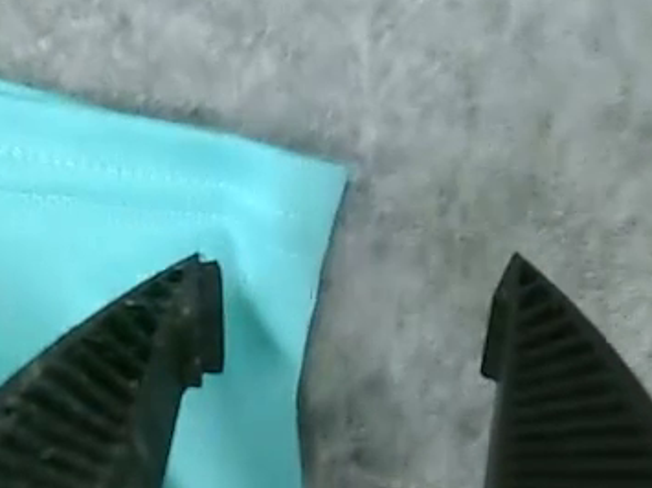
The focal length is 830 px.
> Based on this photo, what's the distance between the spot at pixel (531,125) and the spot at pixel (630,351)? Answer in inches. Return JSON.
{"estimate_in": 2.0}
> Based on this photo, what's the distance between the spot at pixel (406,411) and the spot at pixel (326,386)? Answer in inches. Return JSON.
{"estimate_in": 0.7}
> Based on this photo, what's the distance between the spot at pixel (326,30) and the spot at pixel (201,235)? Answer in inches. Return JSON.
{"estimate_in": 1.7}
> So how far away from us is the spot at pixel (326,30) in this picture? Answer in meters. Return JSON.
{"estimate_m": 0.140}
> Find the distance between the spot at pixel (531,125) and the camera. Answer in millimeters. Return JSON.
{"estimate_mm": 150}
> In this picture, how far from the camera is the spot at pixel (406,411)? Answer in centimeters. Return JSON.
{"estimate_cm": 17.3}
